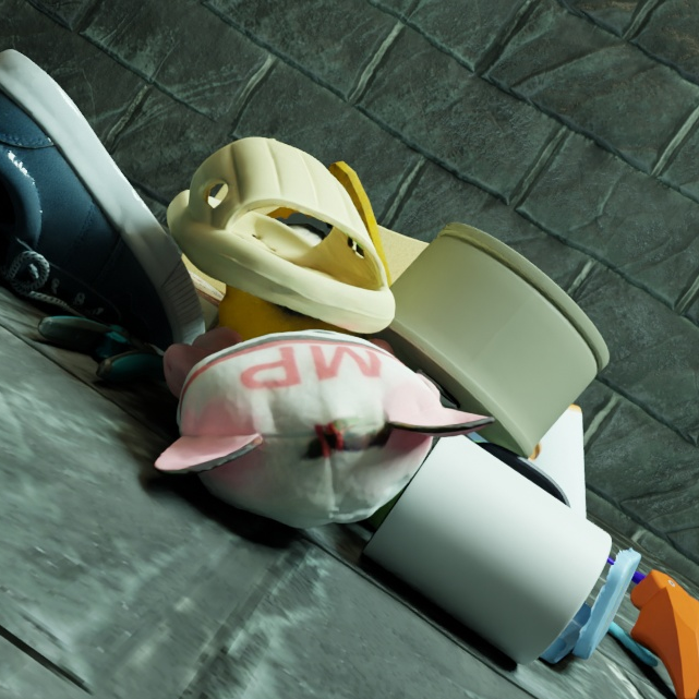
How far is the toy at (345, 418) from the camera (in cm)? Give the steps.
Edge pixels: (156, 467), (492, 420)
Physical span across the view: about 16.5 cm
Apparent span = sqrt((492 - 156)^2 + (467 - 420)^2) = 339 px
Focal length: about 1000 px
Depth = focal length * physical span / apparent span = 1000 * 16.5 / 339 = 48.7 cm
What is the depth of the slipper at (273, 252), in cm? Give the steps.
Edge pixels: (166, 210), (390, 284)
Physical span across the view: about 13.5 cm
Apparent span = sqrt((390 - 166)^2 + (284 - 210)^2) = 236 px
Depth = focal length * physical span / apparent span = 1000 * 13.5 / 236 = 57.2 cm
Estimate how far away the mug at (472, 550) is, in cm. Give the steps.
Edge pixels: (405, 489), (577, 611)
Physical span across the view: about 10.9 cm
Apparent span = sqrt((577 - 405)^2 + (611 - 489)^2) = 211 px
Depth = focal length * physical span / apparent span = 1000 * 10.9 / 211 = 51.7 cm
